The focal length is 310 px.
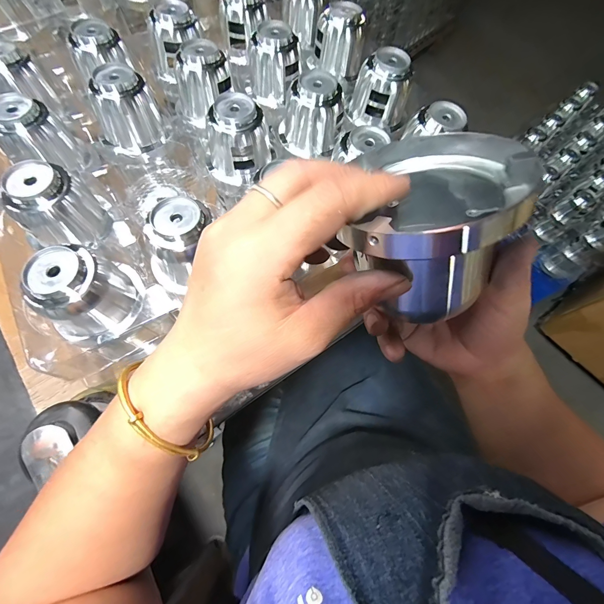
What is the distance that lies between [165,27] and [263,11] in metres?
0.14

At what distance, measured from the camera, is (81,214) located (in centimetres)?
32.9

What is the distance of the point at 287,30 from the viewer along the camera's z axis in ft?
1.32

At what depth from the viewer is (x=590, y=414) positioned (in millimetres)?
1235

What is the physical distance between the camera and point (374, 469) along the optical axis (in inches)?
9.69

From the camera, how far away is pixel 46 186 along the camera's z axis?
29.6cm

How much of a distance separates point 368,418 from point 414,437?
0.223 ft

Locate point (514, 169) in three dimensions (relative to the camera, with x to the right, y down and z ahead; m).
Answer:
(0.093, -0.058, 0.136)

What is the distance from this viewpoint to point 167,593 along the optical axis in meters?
0.75

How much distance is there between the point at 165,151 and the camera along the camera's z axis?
43.0 centimetres

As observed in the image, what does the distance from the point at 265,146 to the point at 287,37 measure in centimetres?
15.6

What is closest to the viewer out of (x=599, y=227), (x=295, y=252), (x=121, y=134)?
(x=295, y=252)

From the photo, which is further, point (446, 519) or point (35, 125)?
point (35, 125)

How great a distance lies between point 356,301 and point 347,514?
151 millimetres

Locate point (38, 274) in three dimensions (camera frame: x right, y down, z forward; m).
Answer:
(-0.219, -0.023, 0.258)

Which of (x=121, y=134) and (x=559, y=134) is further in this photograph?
(x=559, y=134)

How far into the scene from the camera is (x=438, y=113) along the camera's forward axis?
1.164 feet

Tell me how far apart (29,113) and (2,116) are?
24 mm

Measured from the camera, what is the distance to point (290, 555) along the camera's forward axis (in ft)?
0.62

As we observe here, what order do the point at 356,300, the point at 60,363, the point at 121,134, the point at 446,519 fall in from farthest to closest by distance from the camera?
the point at 121,134 > the point at 60,363 > the point at 446,519 > the point at 356,300

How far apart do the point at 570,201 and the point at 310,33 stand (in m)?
0.89

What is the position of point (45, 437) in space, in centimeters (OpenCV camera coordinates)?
(-22.3, 11.8, 27.0)

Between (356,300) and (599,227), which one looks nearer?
(356,300)
